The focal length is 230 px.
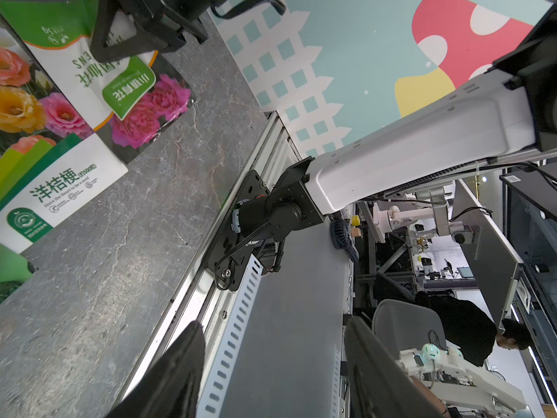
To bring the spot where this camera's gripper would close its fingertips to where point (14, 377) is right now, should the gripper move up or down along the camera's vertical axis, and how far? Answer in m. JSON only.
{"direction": "down", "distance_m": 0.060}

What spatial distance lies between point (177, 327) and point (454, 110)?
1.131 feet

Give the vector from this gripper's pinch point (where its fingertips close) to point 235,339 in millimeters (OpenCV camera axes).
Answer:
(-59, 124, 238)

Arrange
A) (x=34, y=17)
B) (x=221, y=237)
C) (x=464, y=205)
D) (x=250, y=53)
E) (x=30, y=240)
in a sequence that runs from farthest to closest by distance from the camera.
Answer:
(x=464, y=205), (x=250, y=53), (x=221, y=237), (x=34, y=17), (x=30, y=240)

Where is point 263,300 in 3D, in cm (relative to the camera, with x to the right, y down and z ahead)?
(-2.7, 14.6, 40.0)

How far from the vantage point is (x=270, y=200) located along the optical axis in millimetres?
329

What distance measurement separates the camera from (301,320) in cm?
49.5

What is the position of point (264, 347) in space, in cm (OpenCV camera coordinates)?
(-2.3, 20.8, 38.1)

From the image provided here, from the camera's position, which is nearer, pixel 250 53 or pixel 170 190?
pixel 170 190

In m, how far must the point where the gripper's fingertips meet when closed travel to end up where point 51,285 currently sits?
0.199

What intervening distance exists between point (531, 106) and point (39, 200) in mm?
397

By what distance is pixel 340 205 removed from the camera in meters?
0.300

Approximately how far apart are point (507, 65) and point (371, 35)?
318 millimetres

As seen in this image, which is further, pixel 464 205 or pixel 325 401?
pixel 464 205

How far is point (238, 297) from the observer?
353 millimetres

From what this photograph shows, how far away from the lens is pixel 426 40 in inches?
16.99

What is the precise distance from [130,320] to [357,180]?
276mm

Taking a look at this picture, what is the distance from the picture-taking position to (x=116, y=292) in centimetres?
22.1

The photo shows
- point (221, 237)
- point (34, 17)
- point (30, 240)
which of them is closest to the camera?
point (30, 240)

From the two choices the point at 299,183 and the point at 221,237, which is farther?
the point at 221,237

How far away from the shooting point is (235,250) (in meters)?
0.326

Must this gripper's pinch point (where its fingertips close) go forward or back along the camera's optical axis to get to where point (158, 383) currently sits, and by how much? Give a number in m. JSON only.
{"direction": "back", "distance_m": 0.032}

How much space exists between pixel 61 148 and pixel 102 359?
178mm

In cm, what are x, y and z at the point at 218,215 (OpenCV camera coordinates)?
(-9.2, 0.9, 35.5)

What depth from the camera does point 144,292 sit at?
0.242 m

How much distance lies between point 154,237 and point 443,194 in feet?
2.169

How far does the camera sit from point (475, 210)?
0.665 meters
